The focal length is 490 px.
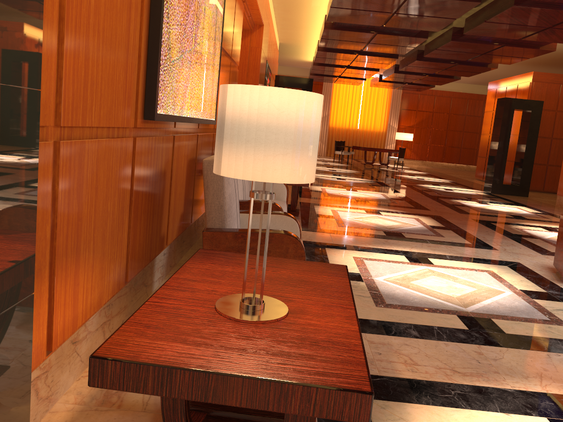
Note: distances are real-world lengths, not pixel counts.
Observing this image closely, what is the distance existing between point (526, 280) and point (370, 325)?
2.21 metres

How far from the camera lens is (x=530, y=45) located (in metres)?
10.0

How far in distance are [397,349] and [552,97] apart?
46.5 feet

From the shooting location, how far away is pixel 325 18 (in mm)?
10081

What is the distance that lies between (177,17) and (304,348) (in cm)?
210

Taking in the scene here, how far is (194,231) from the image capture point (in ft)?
14.9

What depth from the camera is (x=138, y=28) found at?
2.30 meters

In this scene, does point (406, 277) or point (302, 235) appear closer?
point (406, 277)

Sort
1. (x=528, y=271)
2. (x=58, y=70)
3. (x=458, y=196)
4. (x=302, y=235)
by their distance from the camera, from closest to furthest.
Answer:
1. (x=58, y=70)
2. (x=528, y=271)
3. (x=302, y=235)
4. (x=458, y=196)

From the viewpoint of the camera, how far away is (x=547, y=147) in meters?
14.5

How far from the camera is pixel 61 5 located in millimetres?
1584

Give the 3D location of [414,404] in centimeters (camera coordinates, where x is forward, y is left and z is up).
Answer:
(216, -59, -95)

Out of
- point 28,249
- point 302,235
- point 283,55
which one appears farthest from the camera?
point 283,55

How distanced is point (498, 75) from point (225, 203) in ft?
66.6

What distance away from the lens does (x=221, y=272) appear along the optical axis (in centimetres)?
204

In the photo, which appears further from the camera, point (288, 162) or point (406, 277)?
point (406, 277)

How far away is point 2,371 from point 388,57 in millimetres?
12833

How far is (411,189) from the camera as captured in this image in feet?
38.9

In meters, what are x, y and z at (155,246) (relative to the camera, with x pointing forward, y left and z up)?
(3.02, 0.78, -0.34)

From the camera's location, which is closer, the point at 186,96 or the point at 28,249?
the point at 28,249

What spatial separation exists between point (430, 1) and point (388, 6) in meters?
0.72

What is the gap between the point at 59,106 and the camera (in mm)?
1626

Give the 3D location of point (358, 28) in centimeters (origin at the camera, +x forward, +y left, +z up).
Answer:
(1009, -160, 337)
